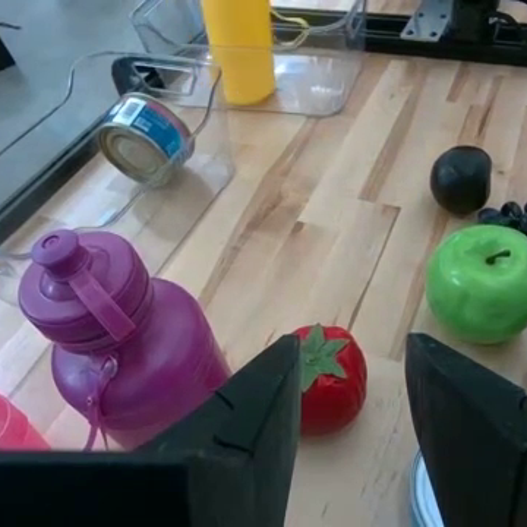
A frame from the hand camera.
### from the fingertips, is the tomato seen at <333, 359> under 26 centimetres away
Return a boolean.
true

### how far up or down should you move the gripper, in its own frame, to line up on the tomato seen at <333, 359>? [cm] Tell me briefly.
Go 9.2 centimetres down.

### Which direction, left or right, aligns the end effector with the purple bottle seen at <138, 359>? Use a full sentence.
Compared with the jaws, the purple bottle seen at <138, 359> is off to the left.

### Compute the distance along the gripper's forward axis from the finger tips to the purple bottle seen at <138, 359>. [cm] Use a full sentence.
The forward offset of the purple bottle seen at <138, 359> from the gripper's fingertips along the gripper's axis is 7.4 centimetres.

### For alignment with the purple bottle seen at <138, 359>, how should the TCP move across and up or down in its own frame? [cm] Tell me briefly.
The gripper should go 8.3 centimetres left and 4.7 centimetres down.

